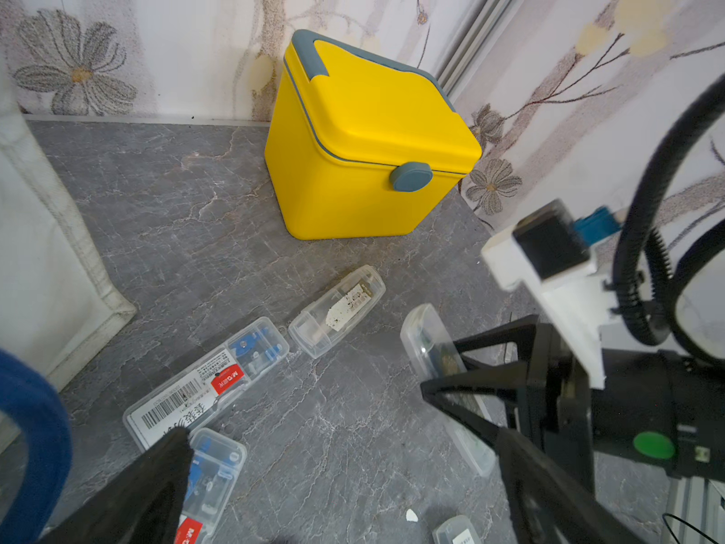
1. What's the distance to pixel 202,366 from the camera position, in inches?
8.9in
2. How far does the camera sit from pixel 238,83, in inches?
15.8in
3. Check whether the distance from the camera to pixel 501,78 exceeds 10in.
yes
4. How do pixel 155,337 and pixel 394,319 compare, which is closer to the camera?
pixel 155,337
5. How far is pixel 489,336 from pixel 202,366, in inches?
8.5in
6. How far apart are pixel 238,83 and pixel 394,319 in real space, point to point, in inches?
14.2in
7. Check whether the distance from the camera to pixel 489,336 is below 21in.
yes
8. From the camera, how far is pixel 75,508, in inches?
6.8in
